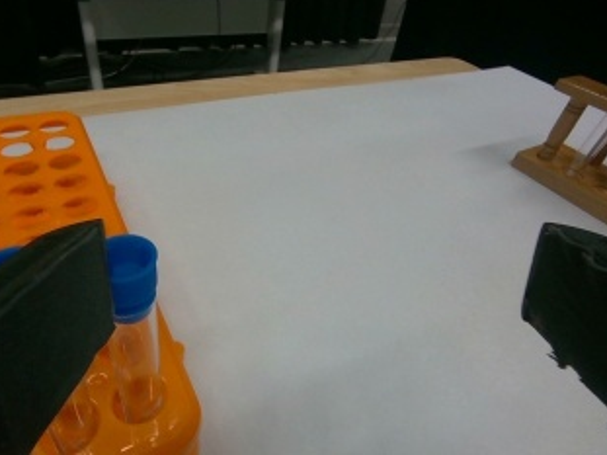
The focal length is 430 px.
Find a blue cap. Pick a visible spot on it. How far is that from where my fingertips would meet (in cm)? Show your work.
Where the fingertips would meet: pixel (313, 249), depth: about 11.4 cm
Blue cap: pixel (131, 250), depth: about 10.7 cm
Ahead = object depth - fingertip depth = 10.7 - 11.4 = -0.7 cm
Right of the fingertips: about -4.6 cm
Down from the fingertips: about 0.0 cm
Total distance = sqrt(ahead^2 + right^2 + down^2) = sqrt((-0.7)^2 + (-4.6)^2 + 0.0^2) = 4.7 cm
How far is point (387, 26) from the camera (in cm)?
264.8
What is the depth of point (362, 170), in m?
0.36
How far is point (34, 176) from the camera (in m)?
0.23
